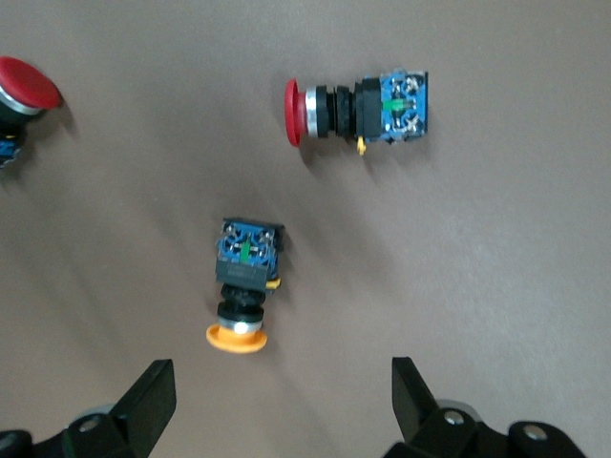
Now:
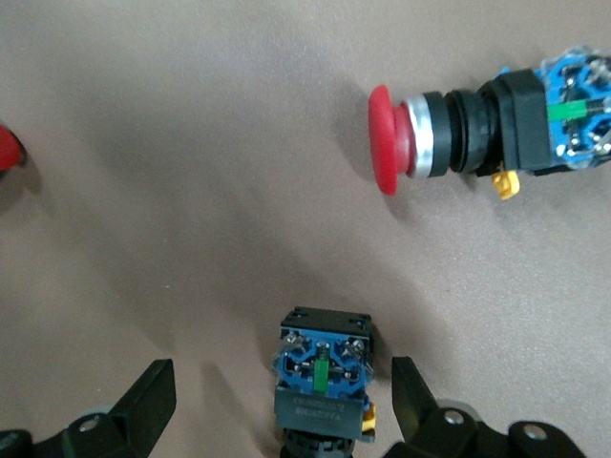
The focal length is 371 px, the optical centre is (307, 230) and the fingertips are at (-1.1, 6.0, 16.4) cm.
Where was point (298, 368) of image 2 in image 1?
[231, 247]
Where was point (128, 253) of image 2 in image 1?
[130, 174]
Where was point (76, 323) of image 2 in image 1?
[93, 219]
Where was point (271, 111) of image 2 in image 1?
[232, 86]
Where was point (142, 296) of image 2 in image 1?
[138, 204]
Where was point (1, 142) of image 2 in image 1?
[47, 90]
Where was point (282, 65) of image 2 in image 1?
[241, 56]
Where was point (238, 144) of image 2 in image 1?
[209, 106]
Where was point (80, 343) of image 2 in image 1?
[95, 232]
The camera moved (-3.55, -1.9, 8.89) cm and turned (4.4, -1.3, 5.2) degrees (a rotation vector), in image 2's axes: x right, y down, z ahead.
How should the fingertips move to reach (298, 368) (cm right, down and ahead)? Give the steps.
Same point in image 1: (231, 247)
Lens distortion: small
Without the rotation = (231, 247) rotated by (-4.4, 1.3, -5.2) degrees = (242, 282)
Disparity in y = 282 - 368 = -86 px
Pixels from centre = 282 - 230 = 52 px
Depth = (focal length * move down - pixels from centre * move ahead) / disparity = (371 * (-1.9) - 52 * 8.89) / (-86) = (-704.9 - 462.28) / (-86) = -1167.18 / (-86) = 13.6 cm
Right of the camera = (x - centre x) * depth / focal length = (298 - 307) * 13.6 / 371 = -0.3 cm
Down from the camera = (y - centre y) * depth / focal length = (368 - 230) * 13.6 / 371 = 5.1 cm
Offset = (right, down, depth) - fingertips = (-0.3, 5.1, 13.6) - (-1.1, 6.0, 16.4) = (0.8, -0.9, -2.8) cm
Between the fingers? maybe
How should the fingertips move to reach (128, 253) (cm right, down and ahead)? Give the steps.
Same point in image 1: (130, 174)
Lens distortion: small
Without the rotation = (130, 174) rotated by (-4.4, 1.3, -5.2) degrees = (138, 219)
Disparity in y = 219 - 253 = -34 px
Pixels from centre = 219 - 230 = -11 px
Depth = (focal length * move down - pixels from centre * move ahead) / disparity = (371 * (-1.9) - (-11) * 8.89) / (-34) = (-704.9 - (-97.79)) / (-34) = -607.11 / (-34) = 17.9 cm
Right of the camera = (x - centre x) * depth / focal length = (128 - 307) * 17.9 / 371 = -8.6 cm
Down from the camera = (y - centre y) * depth / focal length = (253 - 230) * 17.9 / 371 = 1.1 cm
Offset = (right, down, depth) - fingertips = (-8.6, 1.1, 17.9) - (-1.1, 6.0, 16.4) = (-7.5, -4.9, 1.5) cm
Between the fingers? no
